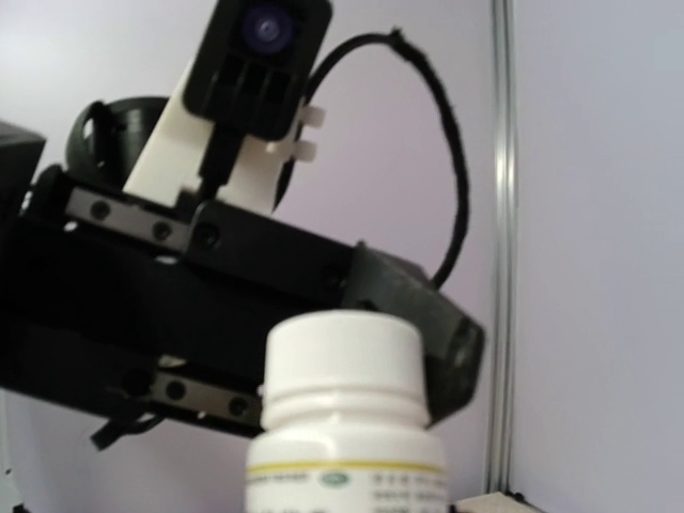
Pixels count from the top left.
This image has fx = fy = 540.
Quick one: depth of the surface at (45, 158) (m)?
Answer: Around 0.687m
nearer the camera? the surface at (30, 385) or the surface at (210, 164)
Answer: The surface at (30, 385)
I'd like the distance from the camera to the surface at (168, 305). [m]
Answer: Around 0.150m
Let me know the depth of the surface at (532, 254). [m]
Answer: Around 0.905m
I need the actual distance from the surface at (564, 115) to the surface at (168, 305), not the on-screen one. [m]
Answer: Around 0.836m
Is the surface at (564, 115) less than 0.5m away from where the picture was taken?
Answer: No
